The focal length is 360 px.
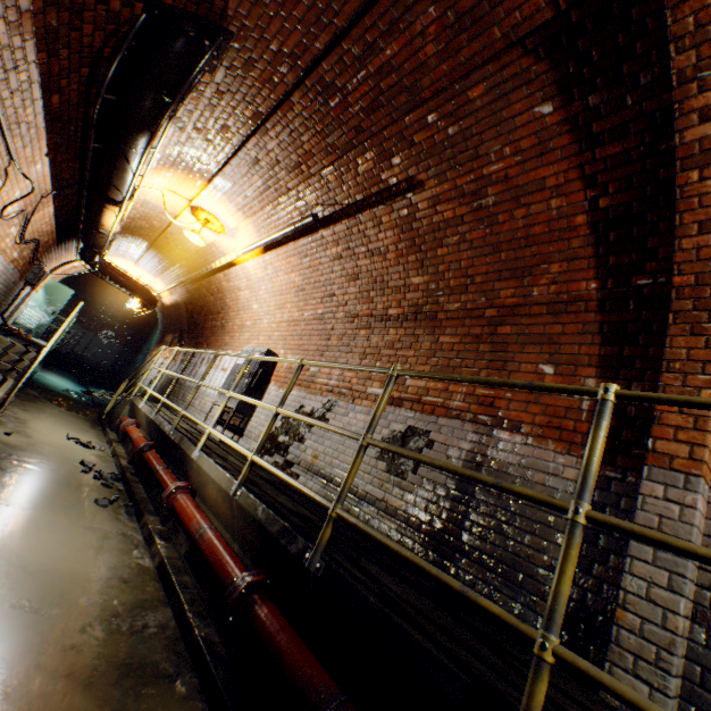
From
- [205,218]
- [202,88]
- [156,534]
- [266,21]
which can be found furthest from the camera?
[205,218]

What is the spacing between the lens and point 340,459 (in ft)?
14.8

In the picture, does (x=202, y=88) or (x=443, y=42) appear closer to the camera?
(x=443, y=42)

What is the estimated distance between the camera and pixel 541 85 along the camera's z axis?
2890 mm

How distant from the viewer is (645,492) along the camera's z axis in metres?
2.19

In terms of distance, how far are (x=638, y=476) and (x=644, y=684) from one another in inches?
44.3

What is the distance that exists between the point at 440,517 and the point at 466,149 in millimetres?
3486

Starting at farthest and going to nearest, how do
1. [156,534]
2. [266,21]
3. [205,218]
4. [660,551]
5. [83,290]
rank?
[83,290], [205,218], [156,534], [266,21], [660,551]

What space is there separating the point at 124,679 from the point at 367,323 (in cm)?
427

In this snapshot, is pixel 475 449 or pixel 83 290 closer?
pixel 475 449

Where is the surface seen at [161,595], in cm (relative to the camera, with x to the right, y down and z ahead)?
(-155, 193, 289)

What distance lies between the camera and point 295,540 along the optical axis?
234cm

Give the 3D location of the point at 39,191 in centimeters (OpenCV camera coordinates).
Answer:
(-490, -254, 564)

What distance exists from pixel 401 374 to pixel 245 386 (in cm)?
504

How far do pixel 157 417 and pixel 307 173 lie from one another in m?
4.46

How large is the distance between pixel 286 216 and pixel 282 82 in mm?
2300

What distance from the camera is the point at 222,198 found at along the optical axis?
6420 mm

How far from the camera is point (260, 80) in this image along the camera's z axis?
397cm

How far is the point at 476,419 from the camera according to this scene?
347 cm

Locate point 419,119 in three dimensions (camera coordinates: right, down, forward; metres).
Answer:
(0.64, -2.35, 3.65)

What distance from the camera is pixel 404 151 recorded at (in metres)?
4.00

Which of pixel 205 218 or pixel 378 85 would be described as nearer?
pixel 378 85

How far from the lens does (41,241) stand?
8148 millimetres
